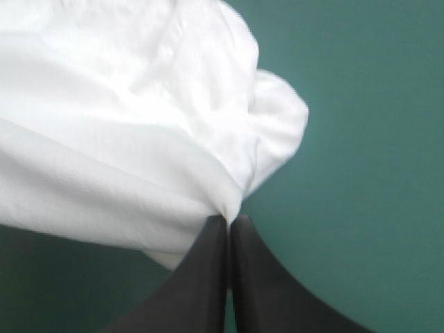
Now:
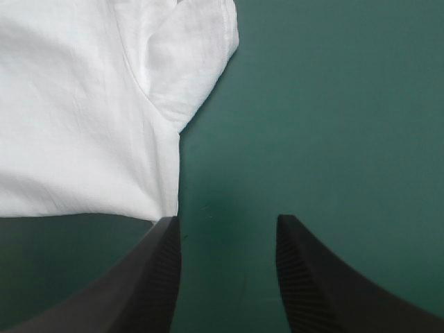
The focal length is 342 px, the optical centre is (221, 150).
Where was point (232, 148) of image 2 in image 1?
out of view
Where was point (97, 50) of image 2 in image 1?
out of view
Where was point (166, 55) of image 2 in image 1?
out of view
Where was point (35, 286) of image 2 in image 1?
out of view
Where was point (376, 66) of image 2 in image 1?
out of view
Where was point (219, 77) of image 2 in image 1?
out of view
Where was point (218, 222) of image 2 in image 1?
out of view
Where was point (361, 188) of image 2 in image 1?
out of view
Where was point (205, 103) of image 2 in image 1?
out of view
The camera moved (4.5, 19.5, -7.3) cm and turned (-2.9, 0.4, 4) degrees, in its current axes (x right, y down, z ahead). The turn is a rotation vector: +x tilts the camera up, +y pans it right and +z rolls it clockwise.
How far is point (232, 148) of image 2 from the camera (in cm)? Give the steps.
Match in image 1: out of view, so can't triangulate
Depth ~ 29.7 cm
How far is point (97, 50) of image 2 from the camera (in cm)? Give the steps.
Match in image 1: out of view, so can't triangulate
Depth ~ 29.4 cm
